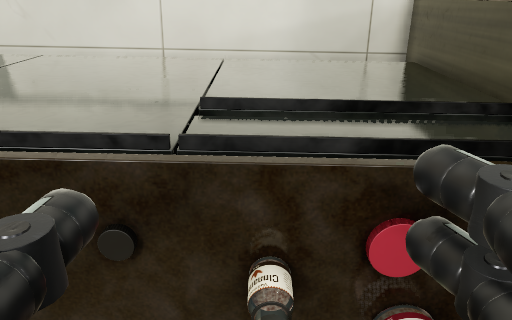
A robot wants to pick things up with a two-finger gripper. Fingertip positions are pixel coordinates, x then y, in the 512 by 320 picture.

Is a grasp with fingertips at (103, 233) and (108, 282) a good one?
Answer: No

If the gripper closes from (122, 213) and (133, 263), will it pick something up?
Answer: Yes

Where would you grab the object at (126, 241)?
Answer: [[92, 227], [144, 252]]

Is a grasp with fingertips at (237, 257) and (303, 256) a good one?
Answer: No

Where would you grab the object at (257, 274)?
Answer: [[242, 273], [298, 274]]

